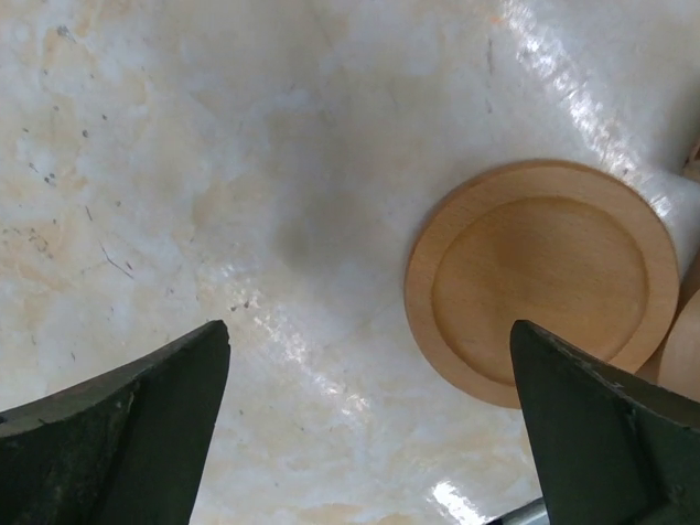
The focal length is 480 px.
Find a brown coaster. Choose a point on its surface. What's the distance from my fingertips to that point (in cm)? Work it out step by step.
Where the fingertips would meet: pixel (370, 329), depth ~ 14.9 cm
Brown coaster: pixel (546, 248), depth ~ 15.5 cm
Forward = object depth - fingertip depth = 15.5 - 14.9 = 0.6 cm
Right of the fingertips ~ 5.7 cm
Down from the fingertips ~ -2.5 cm
Straight-line distance = sqrt(forward**2 + right**2 + down**2) = sqrt(0.6**2 + 5.7**2 + (-2.5)**2) = 6.3 cm
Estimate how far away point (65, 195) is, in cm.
17.4
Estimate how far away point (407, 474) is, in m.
0.200
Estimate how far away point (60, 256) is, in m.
0.183
